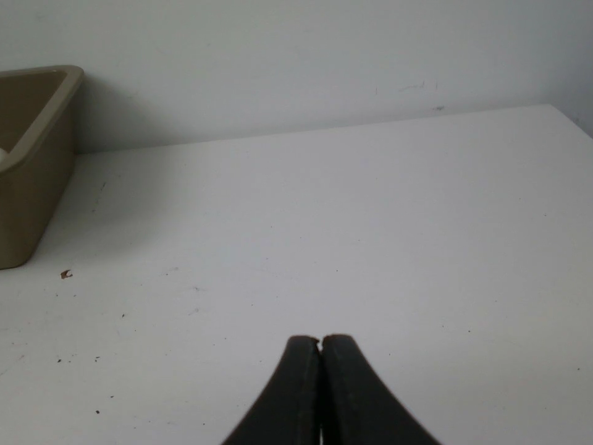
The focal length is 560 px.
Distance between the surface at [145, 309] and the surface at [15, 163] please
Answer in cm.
13 centimetres.
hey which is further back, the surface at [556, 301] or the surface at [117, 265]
The surface at [117, 265].
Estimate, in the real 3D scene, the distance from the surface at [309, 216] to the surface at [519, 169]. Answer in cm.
19 centimetres.
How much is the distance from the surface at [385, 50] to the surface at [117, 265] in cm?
33 centimetres.
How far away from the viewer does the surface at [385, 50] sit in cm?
56 centimetres.
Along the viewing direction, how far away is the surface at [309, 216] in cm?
46 centimetres.
